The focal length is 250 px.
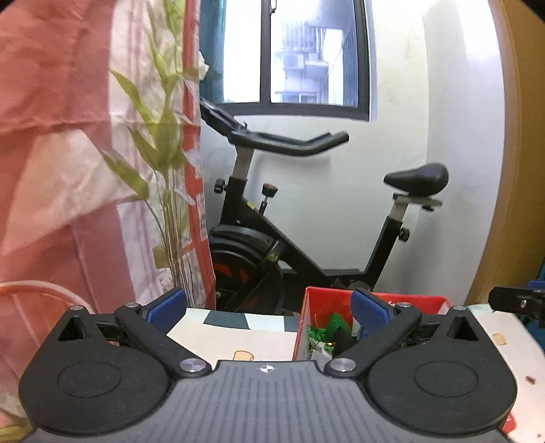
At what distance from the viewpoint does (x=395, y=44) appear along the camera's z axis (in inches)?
32.64

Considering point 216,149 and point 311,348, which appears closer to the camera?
point 311,348

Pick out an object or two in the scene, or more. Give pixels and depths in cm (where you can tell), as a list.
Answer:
- wooden panel (518,153)
- box (341,300): 47.9 cm
- white patterned tabletop (245,324): 56.8 cm
- window (300,58)
- black exercise bike (275,232): 92.5 cm

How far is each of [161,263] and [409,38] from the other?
1356 mm

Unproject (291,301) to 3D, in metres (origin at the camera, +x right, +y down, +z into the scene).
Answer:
(0.096, 0.297, 1.030)

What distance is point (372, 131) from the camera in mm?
1012

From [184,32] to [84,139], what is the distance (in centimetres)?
44.3

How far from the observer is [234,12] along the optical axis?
1.011 m

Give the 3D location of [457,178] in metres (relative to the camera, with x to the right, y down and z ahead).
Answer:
(0.714, -0.197, 0.750)

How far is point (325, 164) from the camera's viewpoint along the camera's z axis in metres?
1.092

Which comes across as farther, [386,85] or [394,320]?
[386,85]

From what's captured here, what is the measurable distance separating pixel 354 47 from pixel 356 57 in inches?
2.53

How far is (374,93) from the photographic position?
3.238 ft

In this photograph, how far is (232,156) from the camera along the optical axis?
44.06 inches

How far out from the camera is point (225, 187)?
0.890 m

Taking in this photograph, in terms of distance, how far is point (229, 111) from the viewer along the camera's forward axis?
3.833ft

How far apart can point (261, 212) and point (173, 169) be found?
15.93 inches

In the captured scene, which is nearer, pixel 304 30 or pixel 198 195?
pixel 198 195
